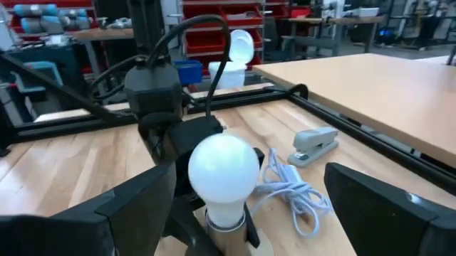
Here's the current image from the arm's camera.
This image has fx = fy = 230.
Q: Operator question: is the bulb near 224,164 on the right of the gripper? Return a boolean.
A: false
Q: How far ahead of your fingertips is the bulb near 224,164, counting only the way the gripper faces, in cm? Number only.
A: 5.6
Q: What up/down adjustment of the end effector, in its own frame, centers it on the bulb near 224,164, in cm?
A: 3.0 down
